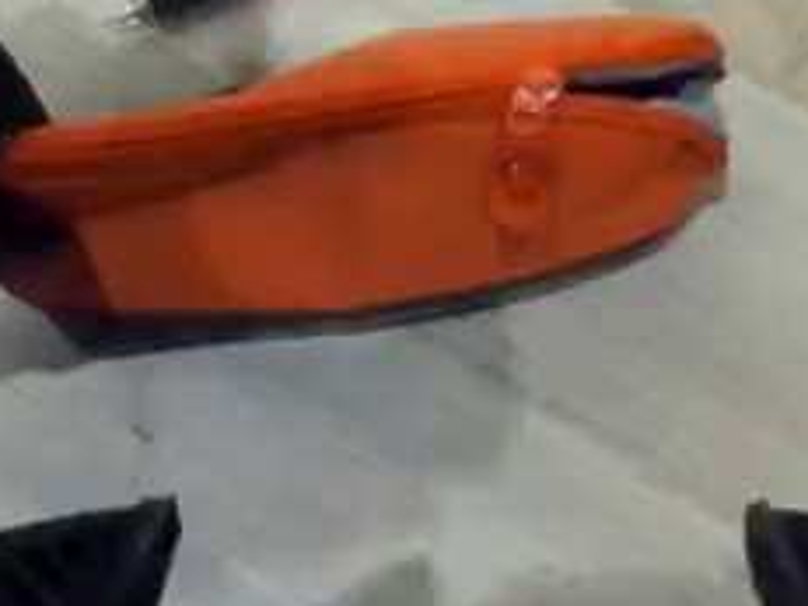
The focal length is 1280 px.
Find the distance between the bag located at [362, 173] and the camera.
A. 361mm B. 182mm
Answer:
A.
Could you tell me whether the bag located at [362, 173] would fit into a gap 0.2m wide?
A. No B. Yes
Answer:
B.
